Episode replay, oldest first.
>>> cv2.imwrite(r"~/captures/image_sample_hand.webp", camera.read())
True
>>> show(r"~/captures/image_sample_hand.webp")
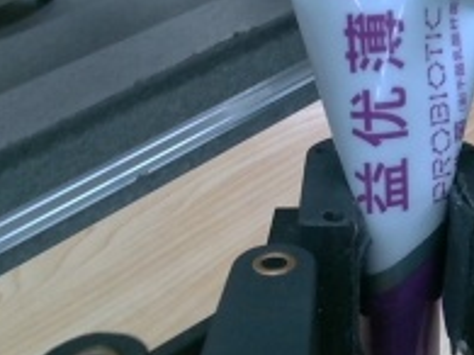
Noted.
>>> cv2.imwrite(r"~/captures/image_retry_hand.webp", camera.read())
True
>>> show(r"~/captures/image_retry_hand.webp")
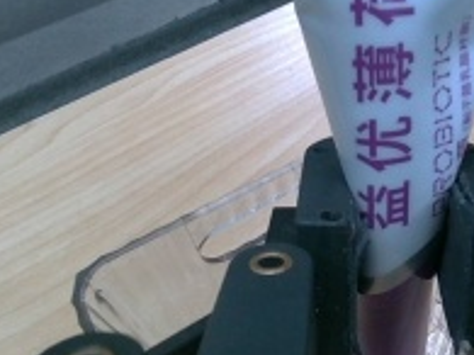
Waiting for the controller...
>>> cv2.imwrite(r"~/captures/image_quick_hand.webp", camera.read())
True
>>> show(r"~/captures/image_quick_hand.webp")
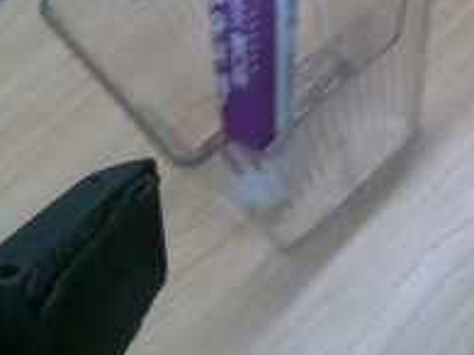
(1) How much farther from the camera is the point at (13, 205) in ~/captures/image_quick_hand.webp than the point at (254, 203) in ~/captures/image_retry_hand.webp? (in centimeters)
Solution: 18.0 cm
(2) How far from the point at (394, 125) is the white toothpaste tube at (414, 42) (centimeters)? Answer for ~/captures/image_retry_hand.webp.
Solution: 1.3 cm
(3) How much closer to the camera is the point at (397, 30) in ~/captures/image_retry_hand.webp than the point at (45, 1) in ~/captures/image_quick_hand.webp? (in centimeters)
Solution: 12.5 cm
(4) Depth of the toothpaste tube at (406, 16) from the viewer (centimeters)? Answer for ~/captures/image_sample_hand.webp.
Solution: 7.0 cm
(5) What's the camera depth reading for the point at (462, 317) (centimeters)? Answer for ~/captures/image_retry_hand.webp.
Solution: 7.8 cm
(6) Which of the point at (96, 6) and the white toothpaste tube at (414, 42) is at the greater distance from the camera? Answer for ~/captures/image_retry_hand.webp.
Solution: The point at (96, 6)
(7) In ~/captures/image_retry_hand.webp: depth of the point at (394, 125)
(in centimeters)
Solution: 7.6 cm
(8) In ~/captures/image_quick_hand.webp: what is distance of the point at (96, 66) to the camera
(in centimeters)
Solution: 18.6 cm
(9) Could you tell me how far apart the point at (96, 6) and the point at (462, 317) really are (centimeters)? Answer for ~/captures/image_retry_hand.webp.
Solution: 156.3 cm
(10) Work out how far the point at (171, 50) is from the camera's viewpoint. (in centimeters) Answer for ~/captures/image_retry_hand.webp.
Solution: 134.6 cm
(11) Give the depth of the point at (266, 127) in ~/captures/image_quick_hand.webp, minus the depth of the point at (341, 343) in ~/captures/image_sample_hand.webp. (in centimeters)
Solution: 14.6 cm
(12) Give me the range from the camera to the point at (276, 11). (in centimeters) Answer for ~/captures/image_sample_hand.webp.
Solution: 159.4 cm
